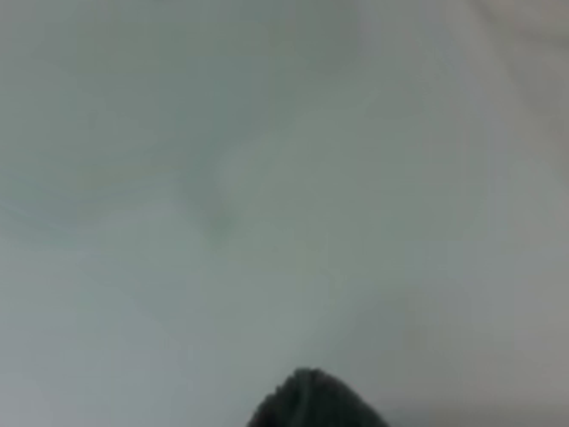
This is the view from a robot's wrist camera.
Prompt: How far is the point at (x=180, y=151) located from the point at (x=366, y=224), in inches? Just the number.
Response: 1.7

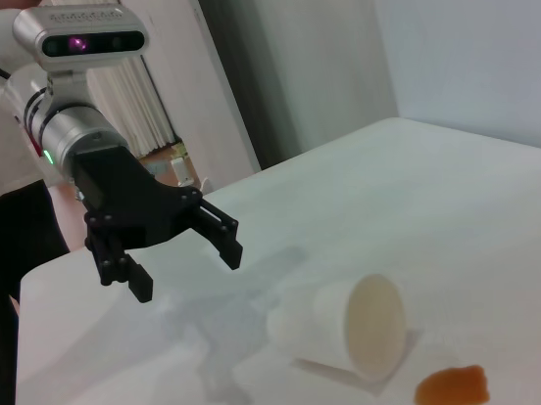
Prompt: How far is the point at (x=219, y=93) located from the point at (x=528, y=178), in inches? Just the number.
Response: 51.4

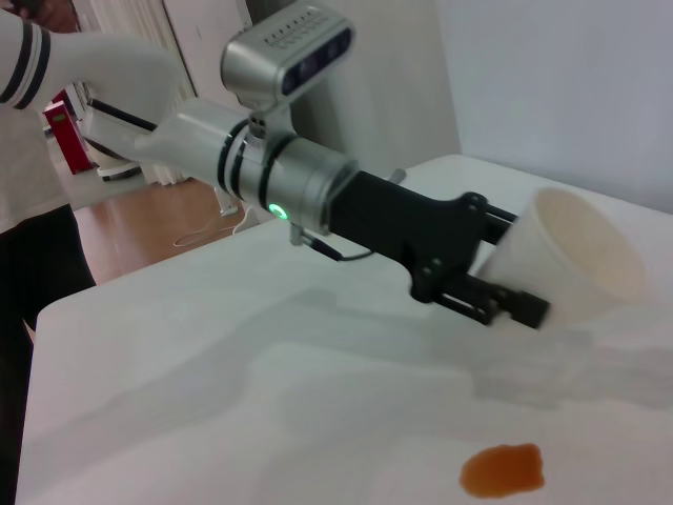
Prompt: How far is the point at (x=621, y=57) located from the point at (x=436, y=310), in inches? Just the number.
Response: 11.2

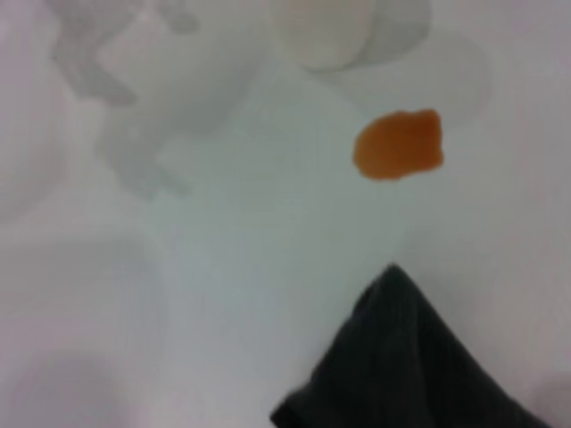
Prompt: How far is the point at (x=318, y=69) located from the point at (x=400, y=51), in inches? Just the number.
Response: 1.9

